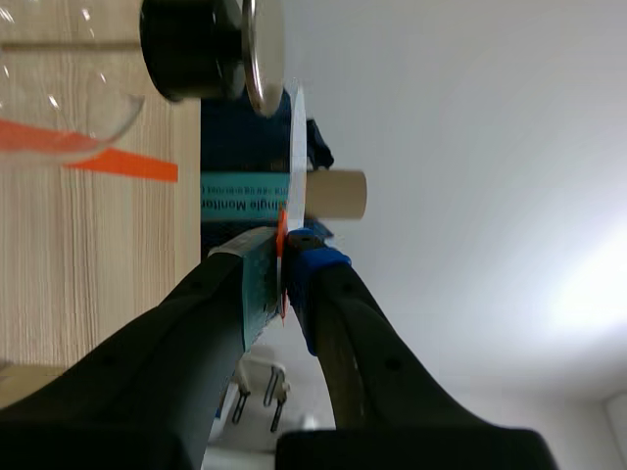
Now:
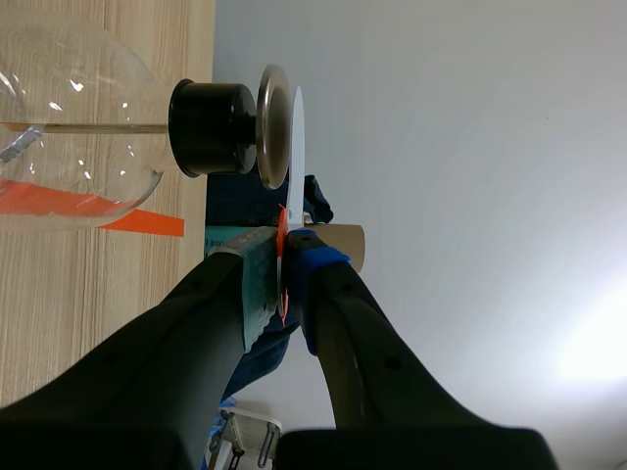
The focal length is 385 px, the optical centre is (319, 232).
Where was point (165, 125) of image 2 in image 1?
[137, 40]
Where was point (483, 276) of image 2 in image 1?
[485, 224]
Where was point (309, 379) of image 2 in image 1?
hidden
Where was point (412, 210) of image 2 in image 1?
[416, 156]
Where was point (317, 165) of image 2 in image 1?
[317, 110]
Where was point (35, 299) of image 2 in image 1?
[20, 244]
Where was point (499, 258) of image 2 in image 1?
[502, 205]
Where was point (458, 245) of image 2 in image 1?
[461, 192]
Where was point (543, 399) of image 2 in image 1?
[537, 343]
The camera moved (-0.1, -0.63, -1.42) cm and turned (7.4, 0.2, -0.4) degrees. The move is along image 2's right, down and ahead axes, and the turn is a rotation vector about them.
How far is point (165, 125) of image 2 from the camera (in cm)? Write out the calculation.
In image 1: (137, 40)
Lens distortion: small
Without the rotation = (137, 40) rotated by (-7.4, -0.2, 0.4) degrees = (146, 97)
Shift in y = 97 - 125 = -28 px
Pixels from centre = 97 - 232 = -135 px
Depth = (focal length · move down - pixels from centre · move ahead) / shift = (385 · (-0.63) - (-135) · (-1.42)) / (-28) = (-242.55 - 191.7) / (-28) = -434.25 / (-28) = 15.5 cm
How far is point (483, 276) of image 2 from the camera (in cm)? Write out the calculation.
In image 1: (485, 224)
Lens distortion: small
Without the rotation = (485, 224) rotated by (-7.4, -0.2, 0.4) degrees = (484, 275)
Shift in x = 484 - 483 = 1 px, too small to triangulate
Depth ≈ 122.8 cm
